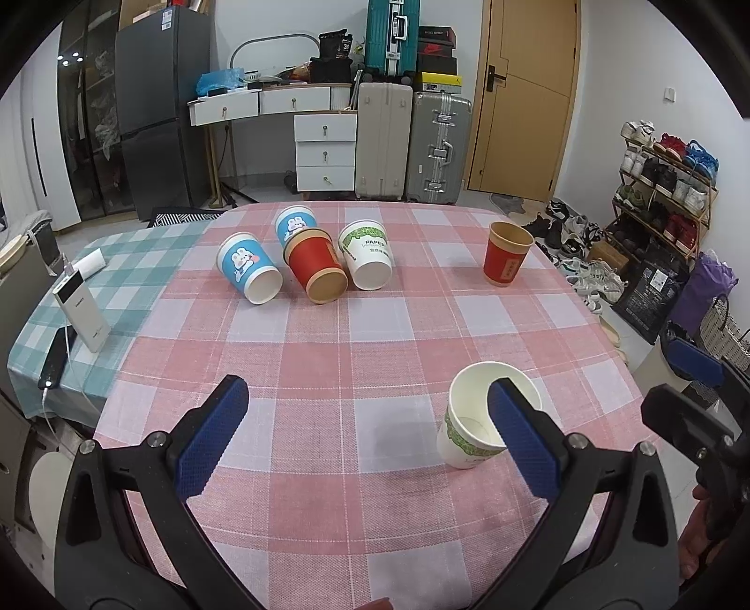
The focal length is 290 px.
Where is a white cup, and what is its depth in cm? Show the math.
Location: (363, 240)
Edges: (356, 221), (380, 288)
Size in the image = √((380 - 356)² + (288 - 221)²) = 71 px
Real size ≈ 10.3 cm
Depth = focal length × real size / size in the image = 290 × 10.3 / 71 = 42.1 cm
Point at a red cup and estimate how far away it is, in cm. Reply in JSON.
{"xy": [509, 244], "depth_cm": 37.2}
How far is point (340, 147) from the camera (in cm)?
149.8
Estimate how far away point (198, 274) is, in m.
0.413
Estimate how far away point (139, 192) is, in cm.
141.9
